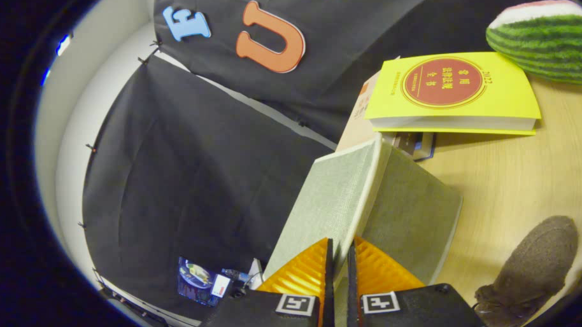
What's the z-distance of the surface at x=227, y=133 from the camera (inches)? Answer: 44.3
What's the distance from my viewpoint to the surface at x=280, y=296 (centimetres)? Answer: 7.1
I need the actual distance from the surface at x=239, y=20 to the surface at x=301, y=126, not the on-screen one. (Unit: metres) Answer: 0.739
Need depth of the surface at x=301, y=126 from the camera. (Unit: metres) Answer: 1.138
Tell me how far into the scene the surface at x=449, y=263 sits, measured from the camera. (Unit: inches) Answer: 6.9
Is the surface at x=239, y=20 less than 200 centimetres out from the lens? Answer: Yes.
